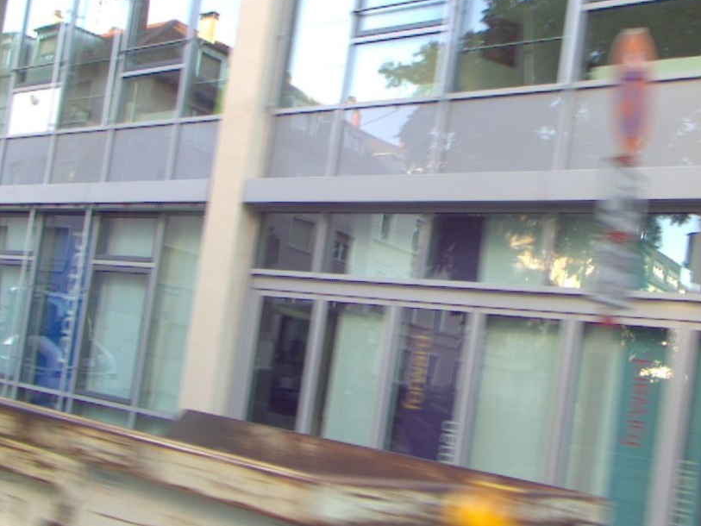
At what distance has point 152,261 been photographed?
10093 millimetres

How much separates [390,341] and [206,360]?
7.29 feet

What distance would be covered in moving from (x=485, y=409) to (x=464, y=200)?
173cm

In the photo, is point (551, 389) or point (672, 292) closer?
point (672, 292)

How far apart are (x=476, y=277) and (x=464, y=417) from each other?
47.7 inches

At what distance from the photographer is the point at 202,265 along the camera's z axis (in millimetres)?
9255

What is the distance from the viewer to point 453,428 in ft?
24.2

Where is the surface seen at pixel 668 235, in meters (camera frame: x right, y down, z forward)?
(2.46, -0.21, 6.46)

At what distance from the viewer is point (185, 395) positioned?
357 inches

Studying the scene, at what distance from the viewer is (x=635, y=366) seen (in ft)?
21.0

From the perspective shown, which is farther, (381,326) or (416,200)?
(381,326)

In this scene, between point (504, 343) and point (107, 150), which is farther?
point (107, 150)

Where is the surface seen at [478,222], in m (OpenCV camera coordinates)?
(1.14, -0.34, 7.55)

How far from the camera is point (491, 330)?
7357mm

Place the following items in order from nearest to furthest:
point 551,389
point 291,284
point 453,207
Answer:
1. point 551,389
2. point 453,207
3. point 291,284

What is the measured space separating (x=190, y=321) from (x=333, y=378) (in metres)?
2.29

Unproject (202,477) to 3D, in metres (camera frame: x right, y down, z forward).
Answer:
(-0.88, 1.23, 5.06)

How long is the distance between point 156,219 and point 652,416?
623cm

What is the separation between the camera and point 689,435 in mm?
6054

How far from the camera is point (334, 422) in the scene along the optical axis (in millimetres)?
8265

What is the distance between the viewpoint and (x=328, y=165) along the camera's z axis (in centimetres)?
869

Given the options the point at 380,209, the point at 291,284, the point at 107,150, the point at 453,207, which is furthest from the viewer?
the point at 107,150

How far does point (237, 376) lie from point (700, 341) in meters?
4.73
